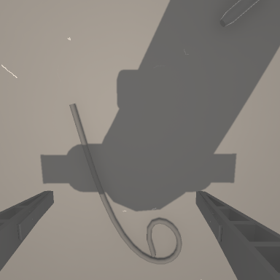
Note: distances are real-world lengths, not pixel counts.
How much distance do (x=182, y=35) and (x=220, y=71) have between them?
4.4 centimetres

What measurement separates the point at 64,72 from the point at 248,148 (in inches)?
7.02

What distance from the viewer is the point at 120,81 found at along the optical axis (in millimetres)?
180

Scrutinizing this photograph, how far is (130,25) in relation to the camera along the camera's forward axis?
172 mm

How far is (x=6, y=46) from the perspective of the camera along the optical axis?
0.172 metres

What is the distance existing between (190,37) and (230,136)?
9.3 cm

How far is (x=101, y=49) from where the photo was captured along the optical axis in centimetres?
17.5

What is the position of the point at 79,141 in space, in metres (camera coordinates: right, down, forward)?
(-0.056, 0.001, 0.189)

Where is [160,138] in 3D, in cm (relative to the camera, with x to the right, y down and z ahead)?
(1.8, -0.1, 19.0)

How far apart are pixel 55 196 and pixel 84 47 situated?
0.460 ft

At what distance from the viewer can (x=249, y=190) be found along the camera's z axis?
201 mm

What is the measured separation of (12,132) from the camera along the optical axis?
0.186 meters

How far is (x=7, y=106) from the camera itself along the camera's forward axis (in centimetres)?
18.1

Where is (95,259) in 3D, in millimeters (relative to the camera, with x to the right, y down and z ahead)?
(-46, 123, 212)

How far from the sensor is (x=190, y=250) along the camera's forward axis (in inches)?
8.33

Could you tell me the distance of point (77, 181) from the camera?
19.6 cm

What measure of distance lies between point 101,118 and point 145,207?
0.315 ft
